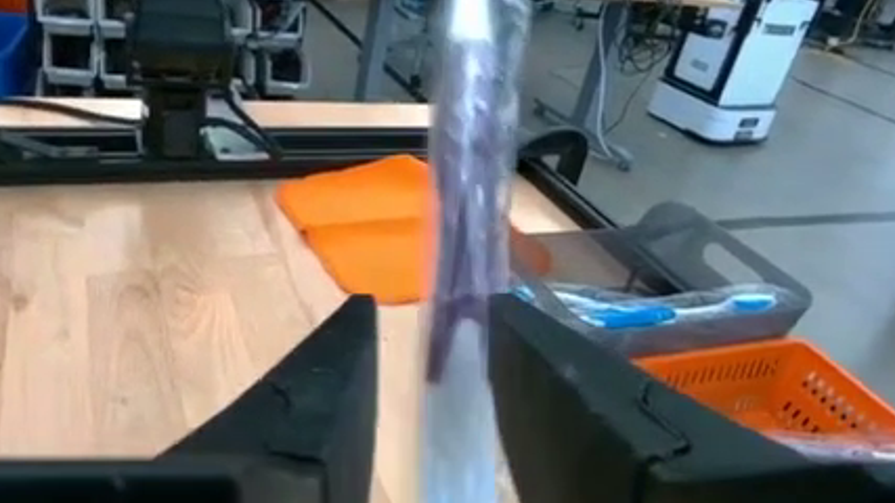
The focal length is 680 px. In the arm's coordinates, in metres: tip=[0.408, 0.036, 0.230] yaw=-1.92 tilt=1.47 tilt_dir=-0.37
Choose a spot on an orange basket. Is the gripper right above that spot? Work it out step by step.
Orange basket: pixel (768, 380)
Where the gripper would land: below the picture
Gap right in the picture ~ 0.283 m
Gap up in the picture ~ 0.256 m
Picture right, in the arm's axes = (cos(yaw), sin(yaw)) = (cos(-1.92), sin(-1.92)) = (-0.342, -0.940)
Picture up, in the arm's axes = (-sin(yaw), cos(yaw)) = (0.940, -0.342)
Move = gap right * picture right + gap up * picture up = 0.283 * (-0.342, -0.940) + 0.256 * (0.940, -0.342) = (0.144, -0.354) m
Goal = tip + move = (0.408, 0.036) + (0.144, -0.354) = (0.552, -0.318) m
Length of the move = sqrt(0.144**2 + (-0.354)**2) = 0.382 m
Lined up (within 0.02 m)? 0.382 >= 0.02, so no
